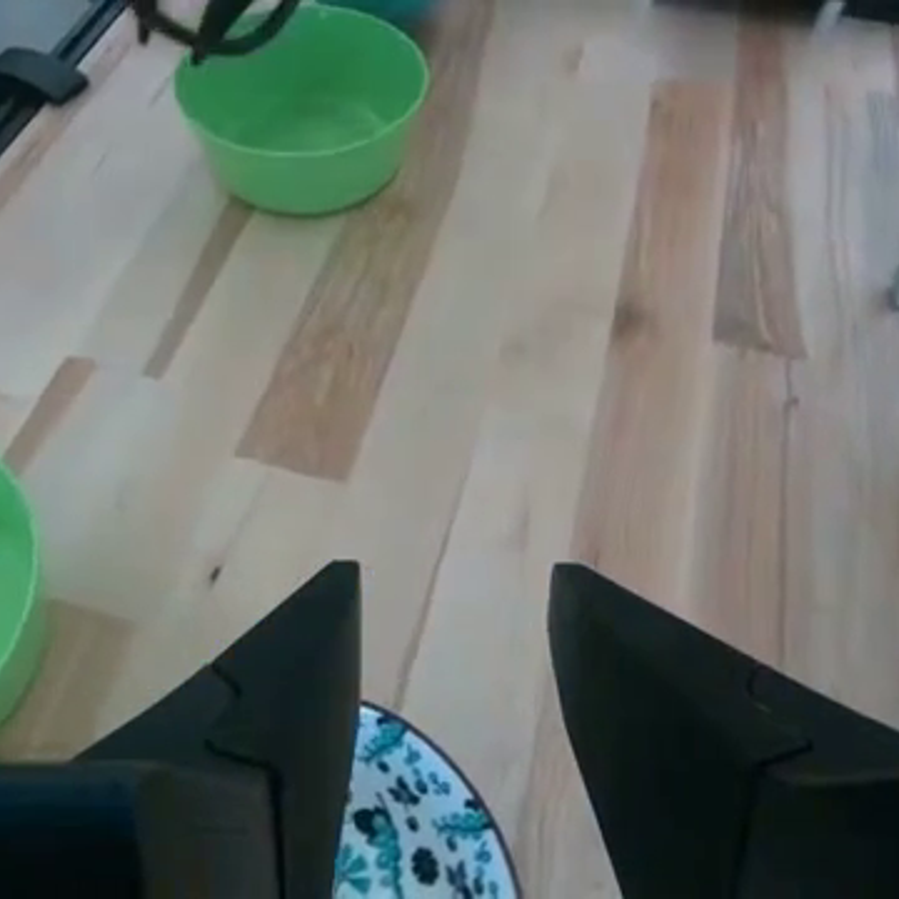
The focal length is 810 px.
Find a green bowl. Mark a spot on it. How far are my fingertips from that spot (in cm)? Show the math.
Where the fingertips would meet: at (452, 594), depth ~ 10.9 cm
Green bowl: at (300, 111), depth ~ 43.7 cm
Forward = object depth - fingertip depth = 43.7 - 10.9 = 32.8 cm
Right of the fingertips ~ -5.0 cm
Down from the fingertips ~ -20.5 cm
Total distance = sqrt(forward**2 + right**2 + down**2) = sqrt(32.8**2 + (-5.0)**2 + (-20.5)**2) = 39.0 cm
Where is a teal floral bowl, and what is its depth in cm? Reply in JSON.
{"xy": [420, 837], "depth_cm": 19.6}
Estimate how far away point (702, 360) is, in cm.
34.9
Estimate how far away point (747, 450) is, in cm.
32.5
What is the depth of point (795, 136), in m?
0.432
